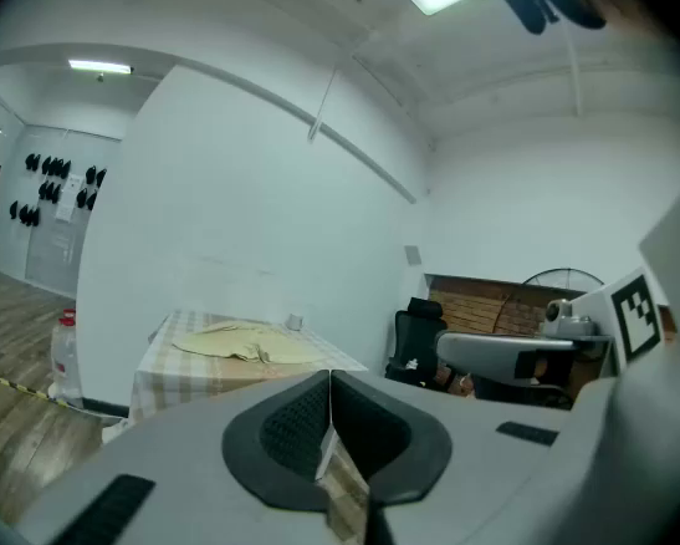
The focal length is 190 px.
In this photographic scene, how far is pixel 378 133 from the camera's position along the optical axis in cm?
144.3

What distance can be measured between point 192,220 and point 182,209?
78 mm

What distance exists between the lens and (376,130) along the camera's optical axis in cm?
142.3

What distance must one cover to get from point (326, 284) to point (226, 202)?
808mm

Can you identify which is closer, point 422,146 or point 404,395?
point 404,395

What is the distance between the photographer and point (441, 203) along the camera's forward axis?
70.42 inches

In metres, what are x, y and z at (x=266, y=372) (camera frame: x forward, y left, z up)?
(0.508, 0.224, -0.311)

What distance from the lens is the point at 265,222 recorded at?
3.304 feet

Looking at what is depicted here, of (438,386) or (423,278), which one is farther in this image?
(423,278)

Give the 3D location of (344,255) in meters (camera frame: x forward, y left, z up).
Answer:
(1.375, -0.037, 0.124)

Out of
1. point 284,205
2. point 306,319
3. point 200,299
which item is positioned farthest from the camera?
point 306,319

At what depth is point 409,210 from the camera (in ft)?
6.055

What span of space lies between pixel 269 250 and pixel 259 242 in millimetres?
77

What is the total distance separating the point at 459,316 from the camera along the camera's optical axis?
1566mm

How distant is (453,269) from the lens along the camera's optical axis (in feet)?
5.153

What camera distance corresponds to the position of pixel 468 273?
1.465m

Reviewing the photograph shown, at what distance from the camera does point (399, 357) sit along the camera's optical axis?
60.44 inches

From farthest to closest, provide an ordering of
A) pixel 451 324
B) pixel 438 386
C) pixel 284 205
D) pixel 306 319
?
pixel 451 324
pixel 438 386
pixel 306 319
pixel 284 205

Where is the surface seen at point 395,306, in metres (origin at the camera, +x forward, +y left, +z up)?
(1.827, -0.562, -0.339)

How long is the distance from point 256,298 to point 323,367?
58.8 centimetres

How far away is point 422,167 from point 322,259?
5.329 ft

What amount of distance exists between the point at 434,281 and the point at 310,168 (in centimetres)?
157.6

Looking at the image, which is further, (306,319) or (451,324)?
(451,324)
